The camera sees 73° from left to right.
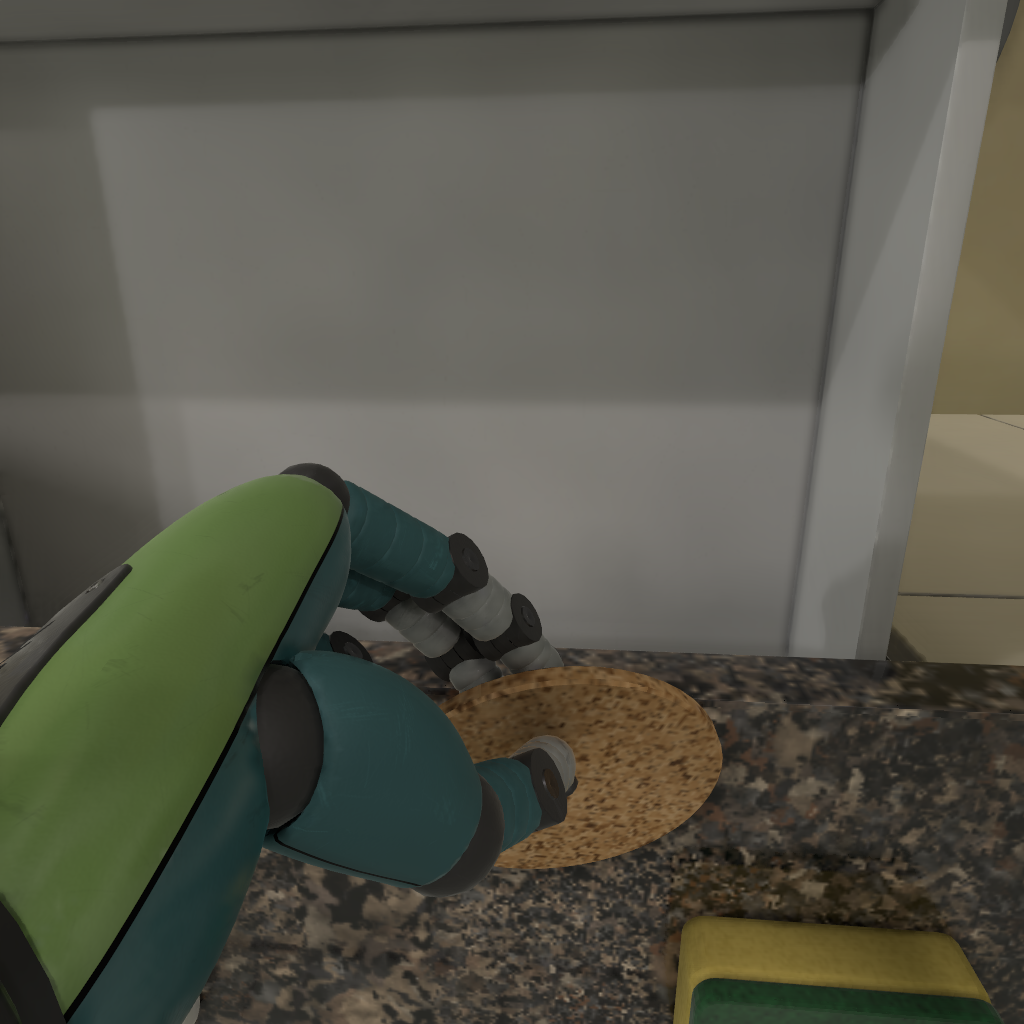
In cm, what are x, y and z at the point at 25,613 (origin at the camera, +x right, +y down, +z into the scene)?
(-28.3, 5.9, 40.1)

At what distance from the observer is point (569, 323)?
1.066ft

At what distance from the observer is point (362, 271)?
0.33 m

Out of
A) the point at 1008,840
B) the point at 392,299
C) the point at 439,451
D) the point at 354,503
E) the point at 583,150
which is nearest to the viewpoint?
the point at 354,503

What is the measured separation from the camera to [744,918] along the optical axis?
0.24 m

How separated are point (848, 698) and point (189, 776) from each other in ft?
0.67

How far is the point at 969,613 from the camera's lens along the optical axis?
36.3 cm

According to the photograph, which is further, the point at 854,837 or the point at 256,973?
the point at 256,973

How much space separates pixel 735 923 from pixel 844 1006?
38 millimetres

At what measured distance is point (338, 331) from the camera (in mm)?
336

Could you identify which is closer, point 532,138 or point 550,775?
point 550,775

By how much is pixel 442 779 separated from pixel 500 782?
0.03 metres

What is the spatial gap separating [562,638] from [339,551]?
0.27m

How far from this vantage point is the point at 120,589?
0.321ft

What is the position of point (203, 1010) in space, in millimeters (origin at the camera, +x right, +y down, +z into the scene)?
(-128, 207, 286)

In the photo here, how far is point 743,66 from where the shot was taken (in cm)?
28.7

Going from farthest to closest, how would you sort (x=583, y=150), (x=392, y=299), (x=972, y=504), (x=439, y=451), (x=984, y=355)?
(x=984, y=355), (x=972, y=504), (x=439, y=451), (x=392, y=299), (x=583, y=150)

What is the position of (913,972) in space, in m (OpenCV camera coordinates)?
(0.131, 0.150, 0.224)

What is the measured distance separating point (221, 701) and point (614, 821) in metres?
0.17

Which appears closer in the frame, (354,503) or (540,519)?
(354,503)

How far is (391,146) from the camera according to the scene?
0.31 m

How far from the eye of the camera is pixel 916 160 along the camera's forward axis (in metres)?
0.24

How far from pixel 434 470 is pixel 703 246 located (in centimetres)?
16.5
